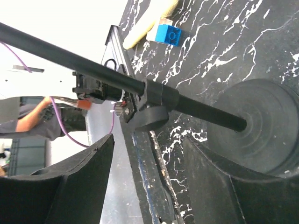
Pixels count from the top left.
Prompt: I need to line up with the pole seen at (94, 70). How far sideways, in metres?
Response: 0.040 left

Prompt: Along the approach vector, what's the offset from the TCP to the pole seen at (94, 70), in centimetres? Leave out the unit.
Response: 3.2

